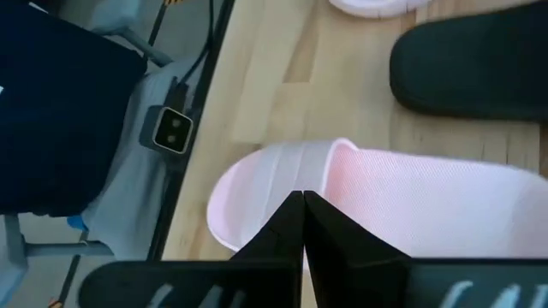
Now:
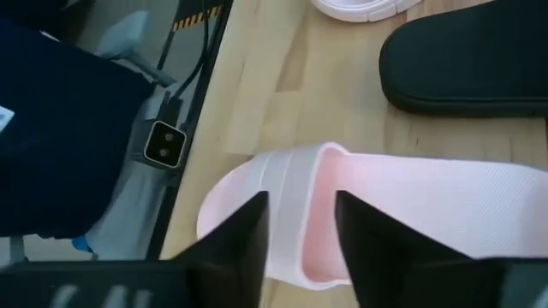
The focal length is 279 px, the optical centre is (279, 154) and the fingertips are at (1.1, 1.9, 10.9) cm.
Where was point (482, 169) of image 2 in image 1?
[480, 170]
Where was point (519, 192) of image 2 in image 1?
[512, 192]
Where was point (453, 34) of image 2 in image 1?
[461, 39]
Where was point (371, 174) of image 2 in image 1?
[379, 170]
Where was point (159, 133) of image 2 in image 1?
[167, 119]
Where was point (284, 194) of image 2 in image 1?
[297, 185]
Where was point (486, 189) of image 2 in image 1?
[483, 188]
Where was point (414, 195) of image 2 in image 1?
[418, 190]
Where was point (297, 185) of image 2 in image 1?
[310, 178]
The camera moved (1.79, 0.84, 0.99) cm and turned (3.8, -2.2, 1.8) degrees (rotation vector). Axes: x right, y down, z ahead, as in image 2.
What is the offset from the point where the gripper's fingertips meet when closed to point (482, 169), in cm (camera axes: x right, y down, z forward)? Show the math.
In image 1: (480, 170)
Lens distortion: small
Without the rotation = (480, 170) rotated by (-3.8, 2.2, -1.8) degrees = (499, 183)
Shift in x = 499 - 482 = 17 px
Pixels from centre = 499 - 279 = 220 px
Depth = (focal length * move right - pixels from centre * move ahead) / shift = (279 * 1.79 - 220 * 0.99) / 17 = (499.41 - 217.8) / 17 = 281.61 / 17 = 16.6 cm
Right of the camera ~ 12.3 cm
Down from the camera ~ 0.9 cm
Offset = (right, down, depth) - fingertips = (12.3, 0.9, 16.6) - (1.1, 1.9, 10.9) = (11.2, -1.0, 5.7) cm
Between the fingers? no
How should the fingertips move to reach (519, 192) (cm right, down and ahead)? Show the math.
In image 1: (512, 192)
Lens distortion: small
Without the rotation = (512, 192) rotated by (-3.8, 2.2, -1.8) degrees = (535, 205)
Shift in x = 535 - 519 = 16 px
Pixels from centre = 535 - 279 = 256 px
Depth = (focal length * move right - pixels from centre * move ahead) / shift = (279 * 1.79 - 256 * 0.99) / 16 = (499.41 - 253.44) / 16 = 245.97 / 16 = 15.4 cm
Right of the camera ~ 13.4 cm
Down from the camera ~ 2.1 cm
Offset = (right, down, depth) - fingertips = (13.4, 2.1, 15.4) - (1.1, 1.9, 10.9) = (12.3, 0.2, 4.5) cm
Between the fingers? no
